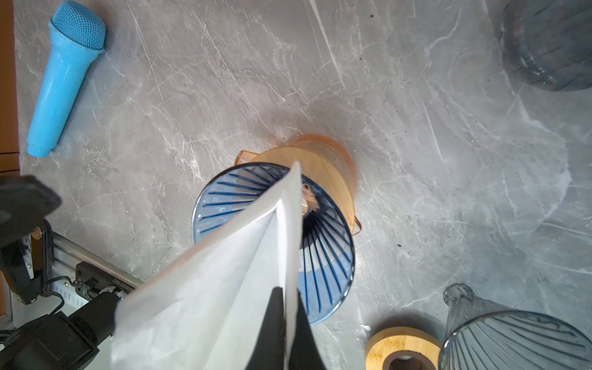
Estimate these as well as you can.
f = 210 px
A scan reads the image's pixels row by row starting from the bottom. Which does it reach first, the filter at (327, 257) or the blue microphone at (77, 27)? The filter
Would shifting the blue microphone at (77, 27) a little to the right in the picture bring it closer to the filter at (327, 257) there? Yes
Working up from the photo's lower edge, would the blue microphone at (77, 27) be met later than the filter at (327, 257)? Yes
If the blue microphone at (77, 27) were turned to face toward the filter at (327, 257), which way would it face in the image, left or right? Right
